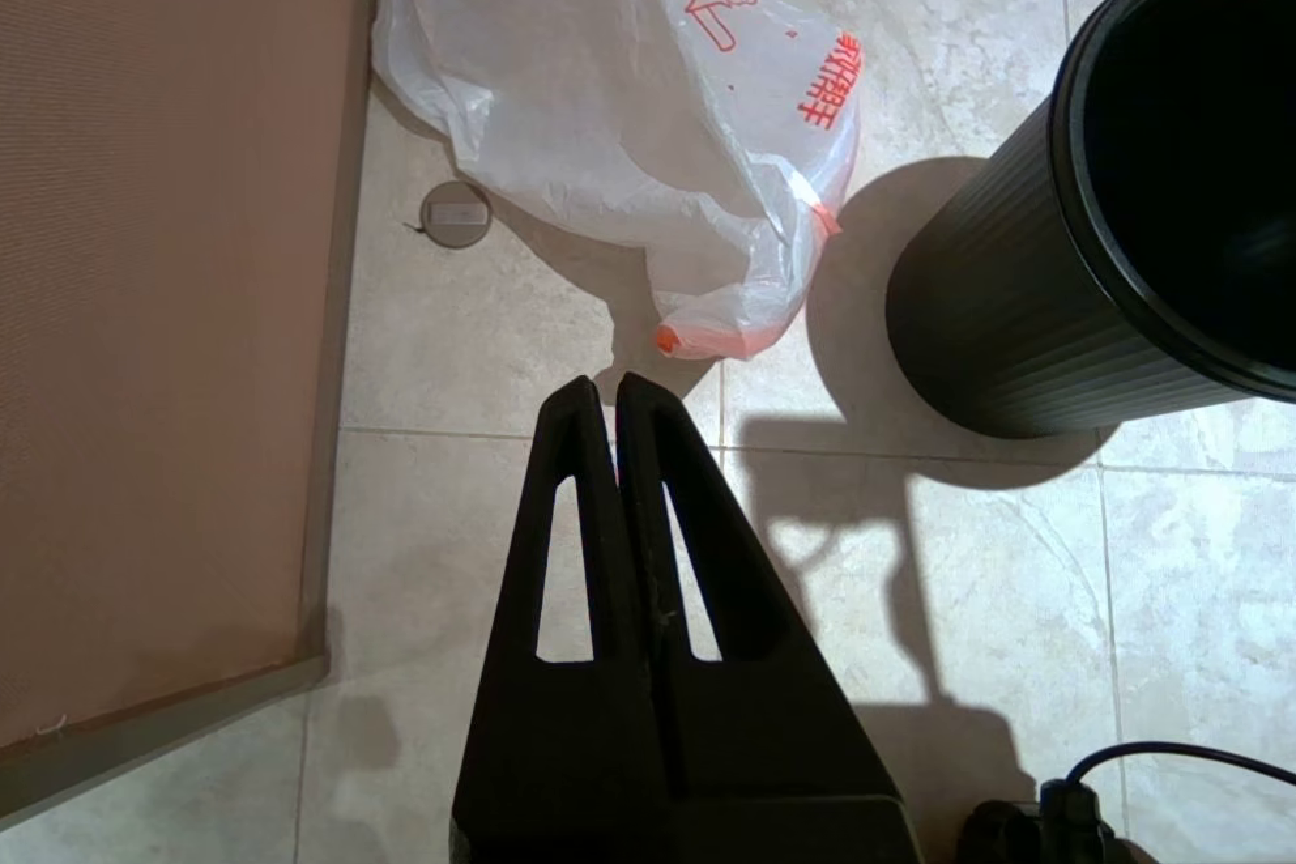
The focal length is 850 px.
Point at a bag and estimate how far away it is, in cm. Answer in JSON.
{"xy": [632, 89], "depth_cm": 55.4}
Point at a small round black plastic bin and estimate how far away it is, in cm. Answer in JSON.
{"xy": [1133, 276], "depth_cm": 39.4}
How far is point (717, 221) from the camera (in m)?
0.487
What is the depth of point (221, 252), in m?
0.420
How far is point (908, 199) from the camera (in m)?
0.708
